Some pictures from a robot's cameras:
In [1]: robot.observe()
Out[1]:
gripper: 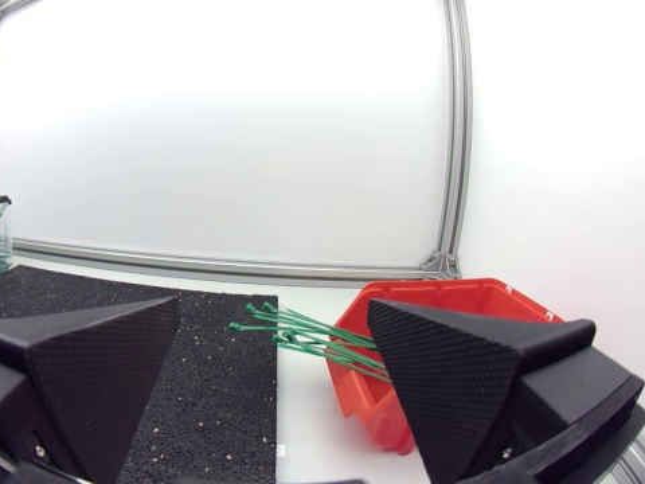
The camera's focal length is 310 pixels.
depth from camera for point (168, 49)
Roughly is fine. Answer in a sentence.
Point (168, 49) lies at roughly 484 mm from the camera.
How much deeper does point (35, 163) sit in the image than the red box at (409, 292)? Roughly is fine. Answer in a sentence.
The depth of point (35, 163) minus the depth of the red box at (409, 292) comes out to 155 mm.
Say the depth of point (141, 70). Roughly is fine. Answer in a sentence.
The estimated depth of point (141, 70) from the camera is 487 mm.
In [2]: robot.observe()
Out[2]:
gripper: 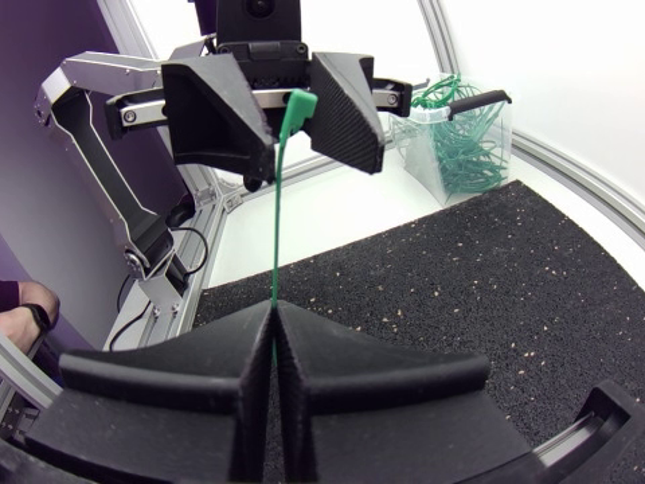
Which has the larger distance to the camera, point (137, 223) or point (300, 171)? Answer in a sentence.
Of the pair point (137, 223) and point (300, 171), the one farther out is point (300, 171).
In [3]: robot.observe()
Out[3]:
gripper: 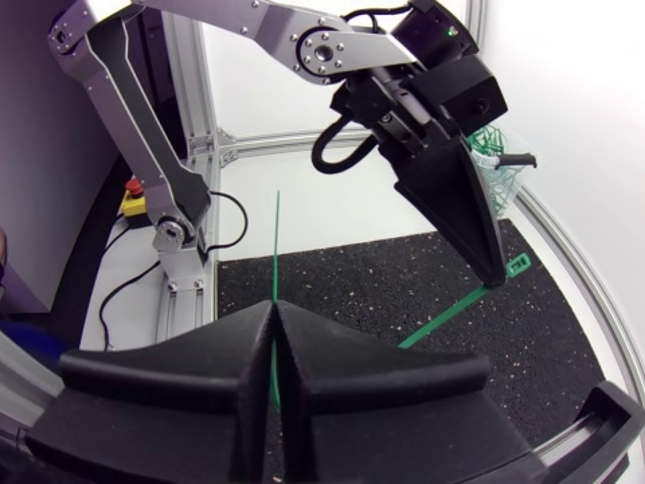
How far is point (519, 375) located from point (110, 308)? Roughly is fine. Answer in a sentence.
Point (110, 308) lies at a distance from point (519, 375) of about 627 mm.
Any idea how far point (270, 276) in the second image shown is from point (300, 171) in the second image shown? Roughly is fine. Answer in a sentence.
As the crow flies, point (270, 276) in the second image shown to point (300, 171) in the second image shown is 380 mm.
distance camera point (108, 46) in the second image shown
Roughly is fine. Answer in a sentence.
Point (108, 46) in the second image shown is at a depth of 1702 mm.
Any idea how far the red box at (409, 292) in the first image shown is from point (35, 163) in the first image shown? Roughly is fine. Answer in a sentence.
The distance from the red box at (409, 292) in the first image shown to point (35, 163) in the first image shown is 857 mm.
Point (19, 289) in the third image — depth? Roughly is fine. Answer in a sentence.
Seen from the camera, point (19, 289) in the third image lies at a depth of 895 mm.
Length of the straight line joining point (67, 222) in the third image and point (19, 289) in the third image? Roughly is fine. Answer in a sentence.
The estimated distance from point (19, 289) in the third image to point (67, 222) in the third image is 556 mm.
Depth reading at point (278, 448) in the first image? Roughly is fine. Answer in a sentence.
The distance between the lens and point (278, 448) in the first image is 233 mm.
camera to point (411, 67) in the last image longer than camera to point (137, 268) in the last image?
No
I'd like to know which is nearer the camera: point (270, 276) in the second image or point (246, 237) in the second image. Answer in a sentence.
Between point (270, 276) in the second image and point (246, 237) in the second image, the lens is nearest to point (270, 276) in the second image.
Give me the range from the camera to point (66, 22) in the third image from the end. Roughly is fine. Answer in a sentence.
Seen from the camera, point (66, 22) in the third image from the end lies at a depth of 398 mm.
